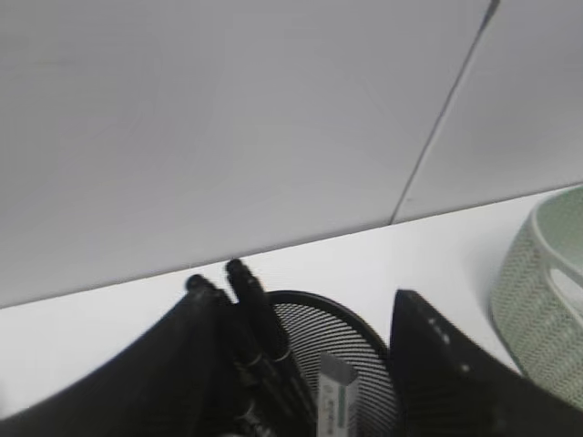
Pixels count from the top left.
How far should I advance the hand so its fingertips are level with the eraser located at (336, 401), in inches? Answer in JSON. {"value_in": 1.4}
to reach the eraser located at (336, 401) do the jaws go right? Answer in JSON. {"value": true}
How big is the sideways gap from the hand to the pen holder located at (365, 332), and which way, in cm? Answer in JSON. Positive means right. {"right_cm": 2.8}
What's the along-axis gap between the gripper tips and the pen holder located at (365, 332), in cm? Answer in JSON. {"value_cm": 5.7}
